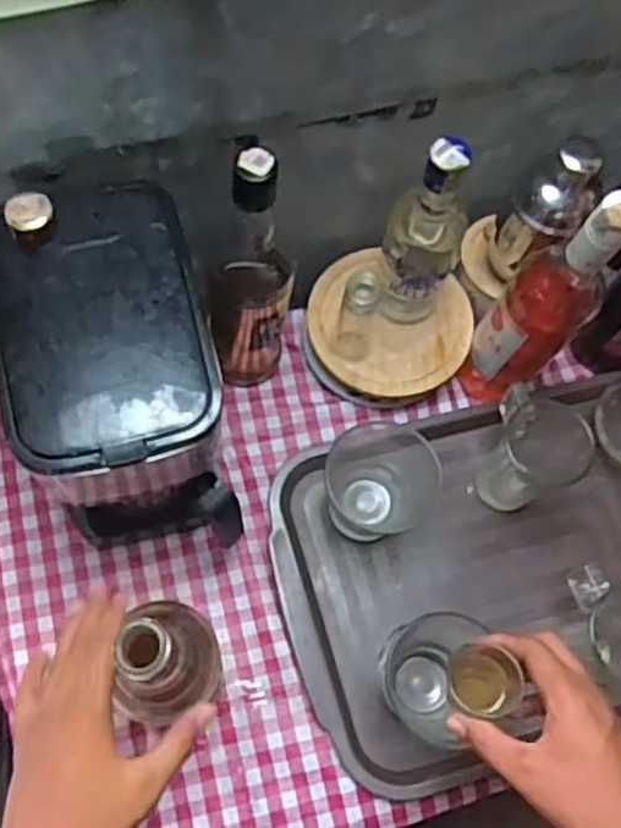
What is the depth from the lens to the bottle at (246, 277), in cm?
63.1
